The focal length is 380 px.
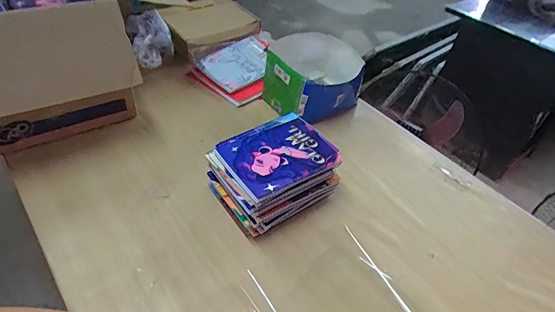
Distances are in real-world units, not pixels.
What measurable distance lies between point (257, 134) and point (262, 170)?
0.349 ft

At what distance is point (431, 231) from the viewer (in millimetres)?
772

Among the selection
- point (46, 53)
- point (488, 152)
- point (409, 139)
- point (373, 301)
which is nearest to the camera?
point (373, 301)

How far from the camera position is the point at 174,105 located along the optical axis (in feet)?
3.423

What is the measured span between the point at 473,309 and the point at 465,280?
0.055m

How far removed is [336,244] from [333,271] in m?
0.052

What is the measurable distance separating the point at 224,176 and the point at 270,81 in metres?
0.406

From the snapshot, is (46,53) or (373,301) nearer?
(373,301)

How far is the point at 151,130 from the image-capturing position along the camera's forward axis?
0.995 meters

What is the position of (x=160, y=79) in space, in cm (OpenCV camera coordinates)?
(-32.9, -21.6, 106.7)

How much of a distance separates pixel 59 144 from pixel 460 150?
2453 millimetres

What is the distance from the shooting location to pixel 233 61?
46.65 inches

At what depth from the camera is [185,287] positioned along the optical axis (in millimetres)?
652

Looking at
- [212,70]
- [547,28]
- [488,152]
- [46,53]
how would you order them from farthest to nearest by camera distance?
1. [488,152]
2. [547,28]
3. [212,70]
4. [46,53]

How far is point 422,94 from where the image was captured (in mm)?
2694

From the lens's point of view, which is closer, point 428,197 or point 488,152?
point 428,197

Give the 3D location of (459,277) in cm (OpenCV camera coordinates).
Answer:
(34.0, 22.8, 71.1)

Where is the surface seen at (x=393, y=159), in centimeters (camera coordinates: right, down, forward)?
(28.8, 0.9, 94.5)

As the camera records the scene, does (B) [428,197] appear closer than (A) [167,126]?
Yes

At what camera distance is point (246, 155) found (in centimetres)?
72.7

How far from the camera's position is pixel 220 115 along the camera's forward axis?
1.038 m

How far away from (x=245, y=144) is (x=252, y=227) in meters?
0.160

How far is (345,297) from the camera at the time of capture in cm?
66.3
